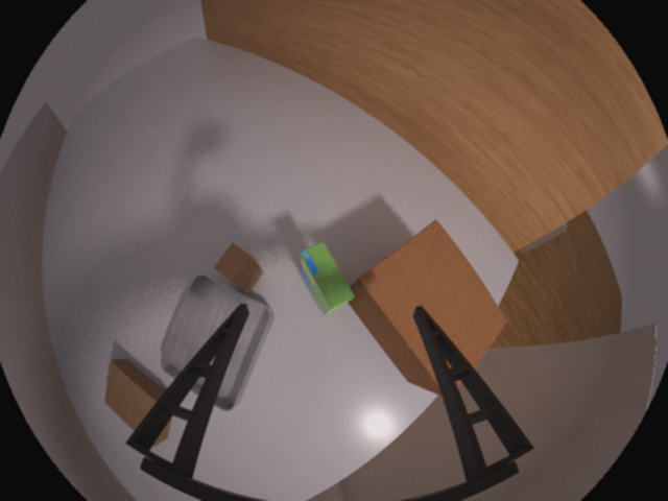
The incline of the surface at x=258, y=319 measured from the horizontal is 0°.
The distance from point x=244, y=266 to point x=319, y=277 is 7.5 cm.
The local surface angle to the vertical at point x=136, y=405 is 90°.
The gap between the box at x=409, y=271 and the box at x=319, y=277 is 0.9 cm.
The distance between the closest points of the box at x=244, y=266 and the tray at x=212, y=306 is 0.5 cm.
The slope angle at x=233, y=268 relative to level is 1°.
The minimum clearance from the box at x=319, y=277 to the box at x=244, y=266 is 4.7 cm.
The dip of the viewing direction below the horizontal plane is 68°.
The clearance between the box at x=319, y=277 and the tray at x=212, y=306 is 5.0 cm.
